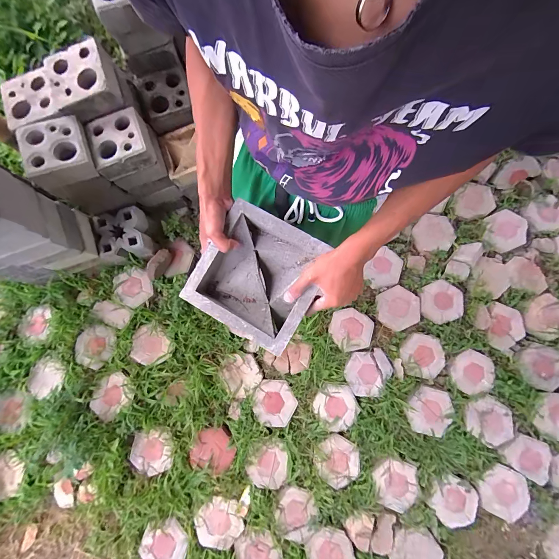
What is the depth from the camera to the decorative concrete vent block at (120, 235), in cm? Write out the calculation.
Edge pixels: (98, 236), (156, 225)
Physical size across the view: about 28.0 cm
Apparent size = sqrt((156 - 98)^2 + (236 - 225)^2) = 59 px
Focal length: about 290 px
Depth = focal length * physical size / apparent size = 290 * 28.0 / 59 = 137.6 cm
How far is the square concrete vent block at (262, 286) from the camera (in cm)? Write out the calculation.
Edge pixels: (293, 226), (231, 332)
Physical size across the view: about 21.3 cm
Apparent size = sqrt((293 - 231)^2 + (332 - 226)^2) = 123 px
Depth = focal length * physical size / apparent size = 290 * 21.3 / 123 = 50.2 cm
